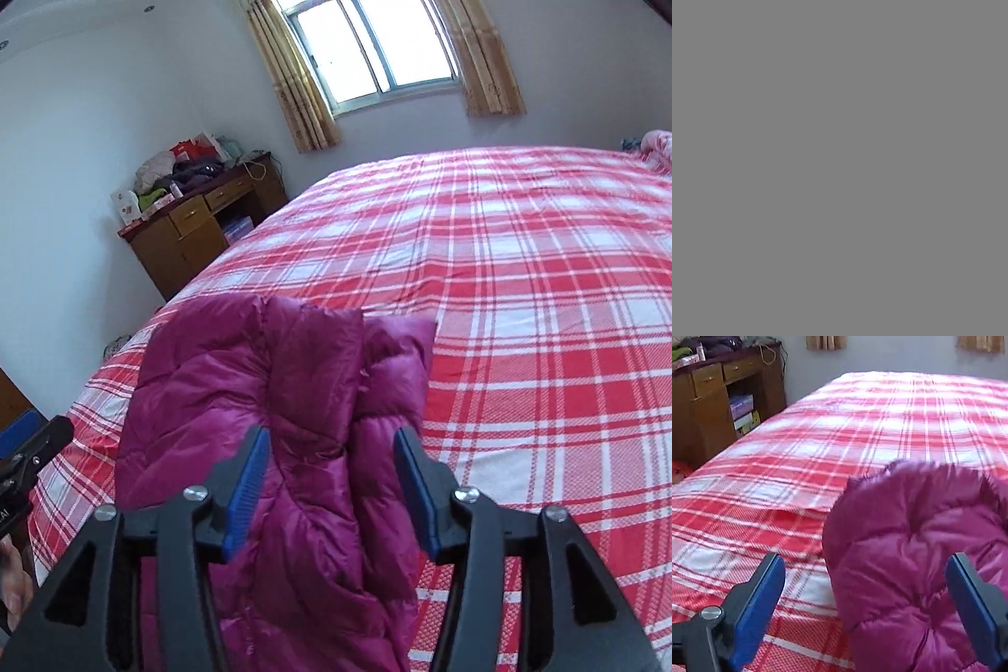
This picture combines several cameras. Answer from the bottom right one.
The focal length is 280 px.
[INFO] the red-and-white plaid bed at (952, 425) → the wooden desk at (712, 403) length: 1486 millimetres
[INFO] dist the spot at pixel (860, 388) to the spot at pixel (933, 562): 979 millimetres
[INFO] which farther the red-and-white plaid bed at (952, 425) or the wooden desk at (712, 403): the wooden desk
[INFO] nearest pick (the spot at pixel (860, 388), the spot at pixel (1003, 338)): the spot at pixel (860, 388)
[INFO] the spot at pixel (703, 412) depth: 1493 millimetres
